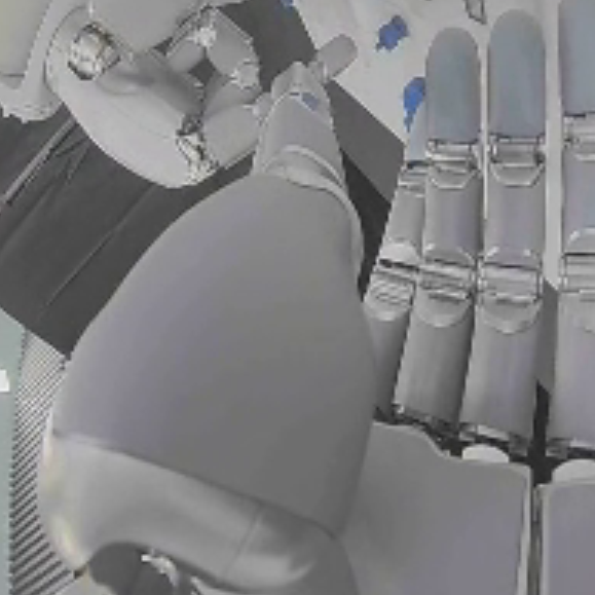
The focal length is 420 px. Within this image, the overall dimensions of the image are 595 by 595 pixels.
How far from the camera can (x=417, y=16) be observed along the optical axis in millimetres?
189

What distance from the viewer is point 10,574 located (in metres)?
1.430

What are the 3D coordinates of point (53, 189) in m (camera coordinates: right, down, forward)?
(-0.767, -0.240, 1.162)

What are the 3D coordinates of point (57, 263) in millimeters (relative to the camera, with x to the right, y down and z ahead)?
(-816, -62, 1292)

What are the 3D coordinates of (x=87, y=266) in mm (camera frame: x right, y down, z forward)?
(-724, -62, 1348)

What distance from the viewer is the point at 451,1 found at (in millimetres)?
153

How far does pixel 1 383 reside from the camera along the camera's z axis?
139.5 cm

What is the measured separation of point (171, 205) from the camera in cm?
132.8

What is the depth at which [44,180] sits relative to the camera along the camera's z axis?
113.1 centimetres

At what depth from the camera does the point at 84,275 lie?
136.3 cm

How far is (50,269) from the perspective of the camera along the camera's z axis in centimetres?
129.5

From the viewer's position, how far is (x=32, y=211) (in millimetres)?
1166
